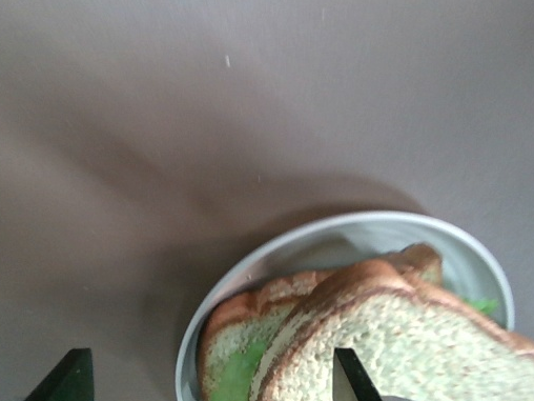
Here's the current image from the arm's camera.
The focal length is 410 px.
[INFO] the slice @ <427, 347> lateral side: right
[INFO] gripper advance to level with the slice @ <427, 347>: 13 millimeters
